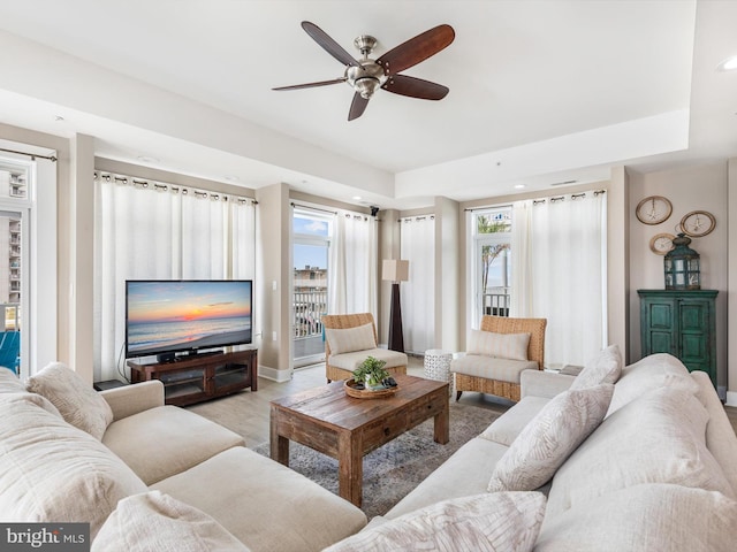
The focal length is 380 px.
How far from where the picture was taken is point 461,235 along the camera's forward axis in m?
5.77

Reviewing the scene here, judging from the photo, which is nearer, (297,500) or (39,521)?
(39,521)

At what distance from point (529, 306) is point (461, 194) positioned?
177 cm

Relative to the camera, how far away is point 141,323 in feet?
11.9

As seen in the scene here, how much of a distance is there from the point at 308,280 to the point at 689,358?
14.7 ft

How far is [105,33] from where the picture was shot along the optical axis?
238 centimetres

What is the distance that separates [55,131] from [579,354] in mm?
5793

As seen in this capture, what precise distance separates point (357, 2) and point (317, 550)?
257 centimetres

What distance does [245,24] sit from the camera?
2295mm

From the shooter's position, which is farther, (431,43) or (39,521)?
(431,43)

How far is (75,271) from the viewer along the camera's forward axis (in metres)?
3.05

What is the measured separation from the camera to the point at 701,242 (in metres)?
3.97

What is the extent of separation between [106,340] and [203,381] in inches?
39.1

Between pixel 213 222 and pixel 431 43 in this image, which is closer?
pixel 431 43

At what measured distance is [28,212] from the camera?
3.06m

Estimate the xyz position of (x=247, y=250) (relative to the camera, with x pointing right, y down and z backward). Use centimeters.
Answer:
(-156, -33, -486)

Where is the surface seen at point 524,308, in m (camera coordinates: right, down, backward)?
(2.09, 0.44, -5.06)

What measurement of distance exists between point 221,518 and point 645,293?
4.32m

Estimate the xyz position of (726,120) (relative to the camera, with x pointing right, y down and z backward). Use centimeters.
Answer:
(278, -121, -294)

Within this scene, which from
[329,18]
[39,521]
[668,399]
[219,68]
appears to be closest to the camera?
[39,521]

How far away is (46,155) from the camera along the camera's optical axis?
3.06m

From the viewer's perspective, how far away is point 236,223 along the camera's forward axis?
15.6 ft

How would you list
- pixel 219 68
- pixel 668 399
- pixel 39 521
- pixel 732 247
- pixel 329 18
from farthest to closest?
pixel 732 247 > pixel 219 68 > pixel 329 18 > pixel 668 399 > pixel 39 521
